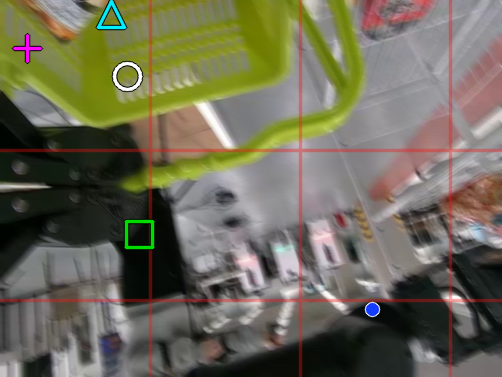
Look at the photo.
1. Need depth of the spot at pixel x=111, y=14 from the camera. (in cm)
The spot at pixel x=111, y=14 sits about 35.0 centimeters away.
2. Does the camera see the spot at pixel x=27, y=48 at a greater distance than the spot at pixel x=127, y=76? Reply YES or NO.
NO
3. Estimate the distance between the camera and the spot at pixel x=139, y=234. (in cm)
Roughly 151.7 centimeters from the viewpoint.
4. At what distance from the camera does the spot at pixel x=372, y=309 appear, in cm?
About 36.2 centimeters.
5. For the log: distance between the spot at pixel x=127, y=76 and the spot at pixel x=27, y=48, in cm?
Just about 10.9 centimeters.
